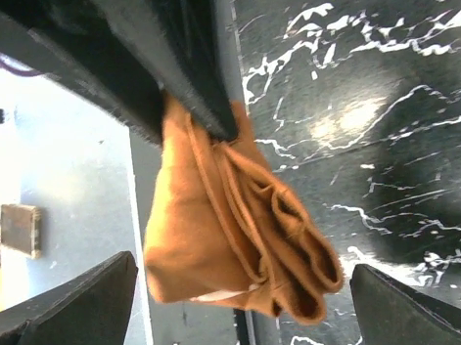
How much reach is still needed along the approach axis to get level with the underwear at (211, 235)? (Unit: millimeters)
7 millimeters
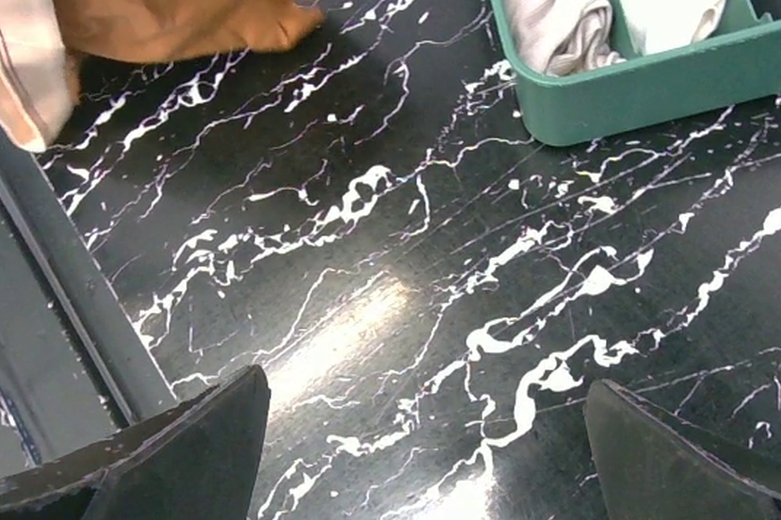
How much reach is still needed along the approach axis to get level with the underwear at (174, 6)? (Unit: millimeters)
277 millimeters
